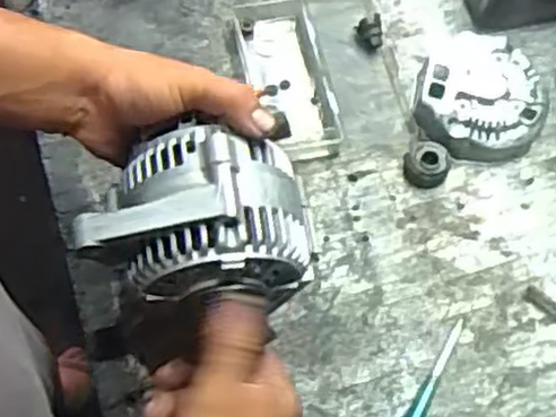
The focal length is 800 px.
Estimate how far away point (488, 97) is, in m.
0.69
